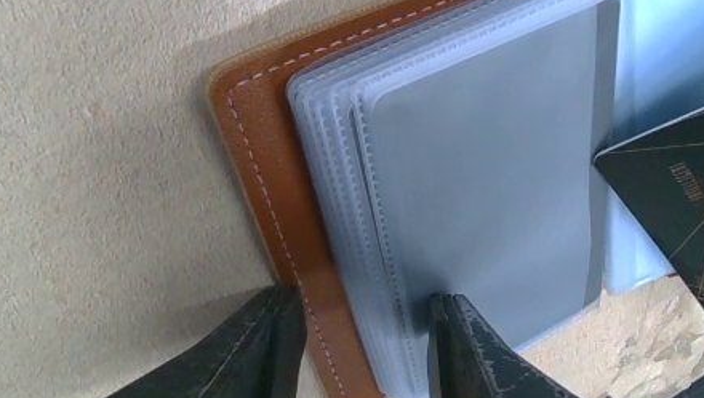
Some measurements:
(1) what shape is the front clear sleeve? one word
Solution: Rectangular
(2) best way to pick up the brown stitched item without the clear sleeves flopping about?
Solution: Grip cover and sleeves together
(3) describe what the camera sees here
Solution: Two dark gripper fingers are at a brown stitched holder with clear plastic sleeves, lying on a beige textured surface with a black card-like item at the right.
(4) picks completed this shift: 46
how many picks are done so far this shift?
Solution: 46 picks have been completed this shift.
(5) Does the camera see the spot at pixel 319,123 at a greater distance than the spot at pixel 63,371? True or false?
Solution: False.
